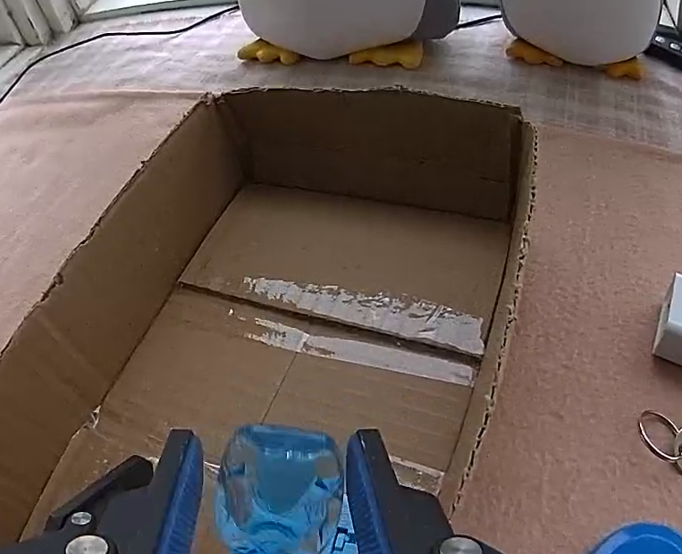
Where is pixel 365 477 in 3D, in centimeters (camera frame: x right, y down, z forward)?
(0.5, 3.9, 10.2)

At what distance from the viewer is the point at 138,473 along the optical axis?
0.617ft

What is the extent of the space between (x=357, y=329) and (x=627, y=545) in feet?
0.467

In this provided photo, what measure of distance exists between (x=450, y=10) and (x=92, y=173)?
0.287 meters

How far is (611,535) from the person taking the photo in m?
0.160

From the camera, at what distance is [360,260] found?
0.262 m

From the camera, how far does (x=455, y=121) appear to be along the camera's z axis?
0.239 meters

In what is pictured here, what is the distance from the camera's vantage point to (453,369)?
0.720ft

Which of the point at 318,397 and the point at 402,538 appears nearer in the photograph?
the point at 402,538

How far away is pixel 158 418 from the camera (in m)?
0.224

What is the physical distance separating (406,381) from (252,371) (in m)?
0.066

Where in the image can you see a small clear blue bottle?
[282,486]

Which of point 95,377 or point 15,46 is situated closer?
point 95,377

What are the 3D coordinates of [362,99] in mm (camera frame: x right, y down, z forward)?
(11, -83, 251)

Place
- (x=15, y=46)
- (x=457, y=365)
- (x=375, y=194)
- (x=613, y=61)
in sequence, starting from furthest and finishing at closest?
(x=15, y=46)
(x=613, y=61)
(x=375, y=194)
(x=457, y=365)

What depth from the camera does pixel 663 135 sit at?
1.000 feet

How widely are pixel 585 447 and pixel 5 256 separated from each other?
352 mm

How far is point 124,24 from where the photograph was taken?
1.807 ft

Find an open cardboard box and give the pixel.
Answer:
(500, 309)
